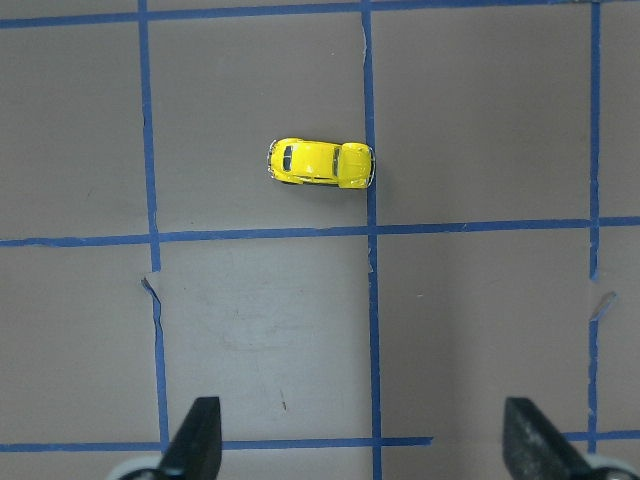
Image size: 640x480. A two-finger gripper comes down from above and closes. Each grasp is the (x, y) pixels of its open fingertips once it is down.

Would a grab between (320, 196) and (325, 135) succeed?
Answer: Yes

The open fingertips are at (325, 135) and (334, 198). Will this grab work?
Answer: Yes

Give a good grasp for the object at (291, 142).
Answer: [[318, 195], [323, 136]]

